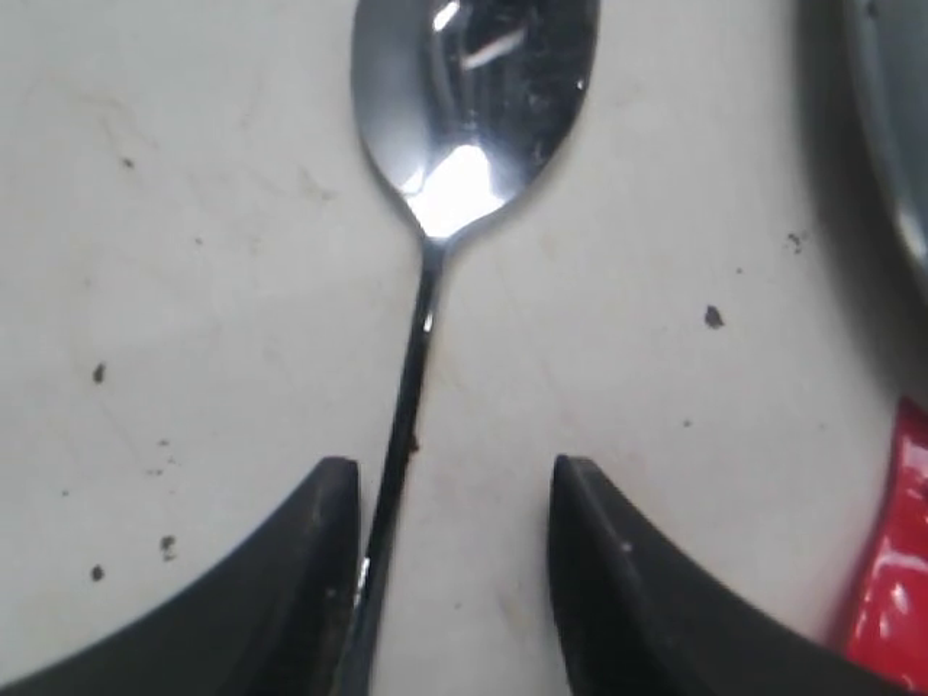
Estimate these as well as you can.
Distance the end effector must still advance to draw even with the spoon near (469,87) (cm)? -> About 2.0 centimetres.
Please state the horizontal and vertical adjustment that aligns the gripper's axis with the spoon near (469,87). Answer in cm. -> Right by 0.2 centimetres, up by 6.6 centimetres.
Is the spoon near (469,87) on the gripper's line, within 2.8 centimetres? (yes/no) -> no
